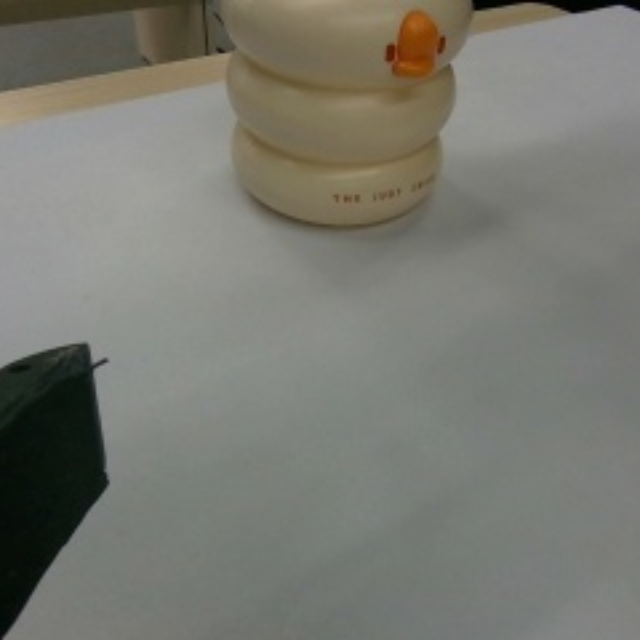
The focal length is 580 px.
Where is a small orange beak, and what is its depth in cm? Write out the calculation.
Position in the image: (412, 57)
Edge pixels: (397, 36), (435, 57)
Size in pixels = sqrt((435 - 397)^2 + (57 - 36)^2) = 43 px
Actual size: about 1.6 cm
Distance from the camera = focal length * actual size / size in pixels = 580 * 1.6 / 43 = 21.6 cm
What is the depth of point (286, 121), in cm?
23.7
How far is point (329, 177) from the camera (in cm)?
24.9
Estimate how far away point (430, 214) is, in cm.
28.8
